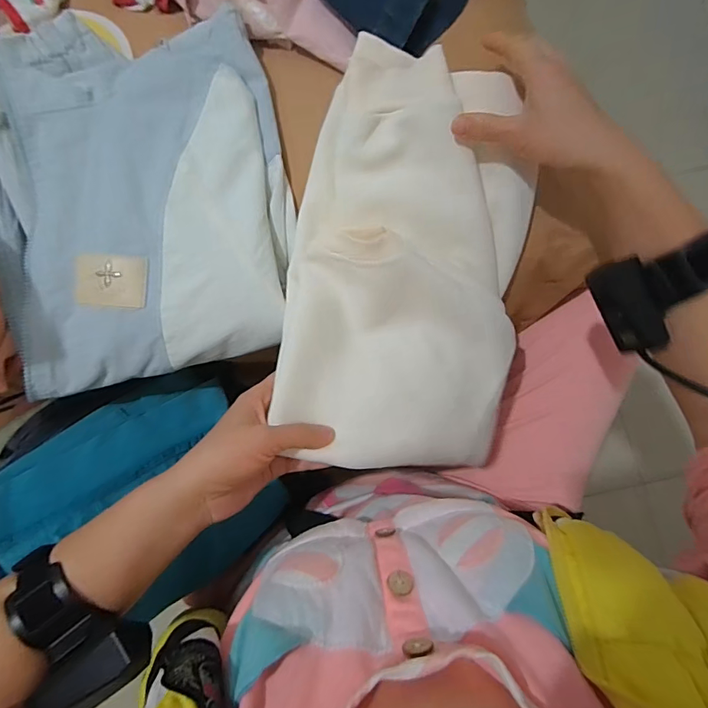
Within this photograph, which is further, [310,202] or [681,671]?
[310,202]

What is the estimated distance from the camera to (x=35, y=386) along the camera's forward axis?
0.392 metres

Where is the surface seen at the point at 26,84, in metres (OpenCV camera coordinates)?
(-0.283, -0.233, 0.384)

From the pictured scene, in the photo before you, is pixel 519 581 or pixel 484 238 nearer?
pixel 519 581

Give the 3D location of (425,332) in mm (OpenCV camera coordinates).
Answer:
(63, -19, 391)

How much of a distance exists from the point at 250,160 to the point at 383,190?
0.418 ft

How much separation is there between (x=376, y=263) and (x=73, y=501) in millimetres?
358

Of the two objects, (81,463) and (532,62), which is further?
(81,463)

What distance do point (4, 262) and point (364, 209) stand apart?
323 millimetres

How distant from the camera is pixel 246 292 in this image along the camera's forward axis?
0.394 m

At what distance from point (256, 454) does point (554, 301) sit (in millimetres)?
351

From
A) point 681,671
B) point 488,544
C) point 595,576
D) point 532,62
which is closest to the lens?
point 681,671

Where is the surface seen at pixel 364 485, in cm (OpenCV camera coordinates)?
(1.1, 14.3, 48.3)

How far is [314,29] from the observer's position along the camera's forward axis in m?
0.417

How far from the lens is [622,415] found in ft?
2.809

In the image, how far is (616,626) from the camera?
0.675 ft

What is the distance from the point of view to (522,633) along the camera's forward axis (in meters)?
0.216

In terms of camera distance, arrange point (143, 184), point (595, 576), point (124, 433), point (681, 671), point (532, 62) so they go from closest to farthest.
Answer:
point (681, 671) → point (595, 576) → point (532, 62) → point (143, 184) → point (124, 433)

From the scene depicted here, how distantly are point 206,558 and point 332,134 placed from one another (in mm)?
416

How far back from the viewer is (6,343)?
0.401 metres

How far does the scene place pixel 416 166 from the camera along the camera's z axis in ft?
1.228

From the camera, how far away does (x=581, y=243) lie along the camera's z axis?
44.0cm

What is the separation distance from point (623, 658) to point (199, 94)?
50.0cm
